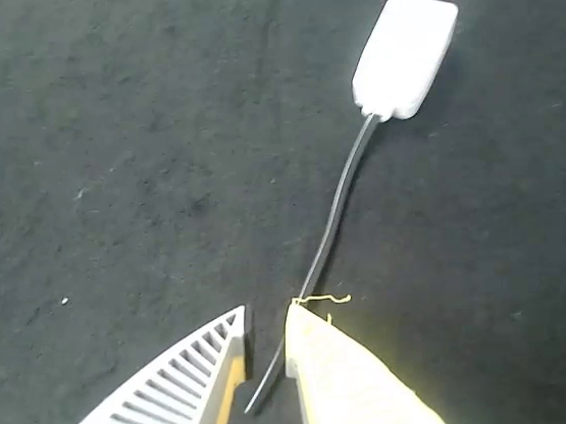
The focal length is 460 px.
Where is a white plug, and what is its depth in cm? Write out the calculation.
Pixel: (408, 42)
Opposite edges: (368, 41), (435, 71)
Apparent size = sqrt((435 - 368)**2 + (71 - 41)**2) = 73 px
True size ~ 3.2 cm
Distance = focal length * true size / apparent size = 460 * 3.2 / 73 = 20.2 cm
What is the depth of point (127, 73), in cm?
23.8
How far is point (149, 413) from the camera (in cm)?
8.8
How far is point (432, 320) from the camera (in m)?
0.176
